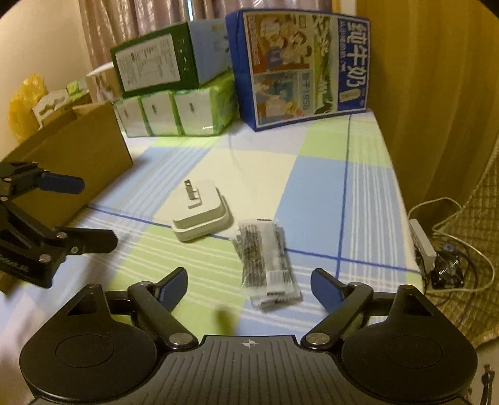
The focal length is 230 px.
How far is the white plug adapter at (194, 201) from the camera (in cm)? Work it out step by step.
Physical size ≈ 6.2 cm
Edge pixels: (187, 179), (205, 234)
Apparent size = √((205 − 187)² + (234 − 179)²) = 58 px
Depth = focal length × physical size ÷ apparent size = 230 × 6.2 ÷ 58 = 24.6 cm
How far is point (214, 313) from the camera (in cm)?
18.8
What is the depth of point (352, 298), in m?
0.08
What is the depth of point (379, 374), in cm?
3.9
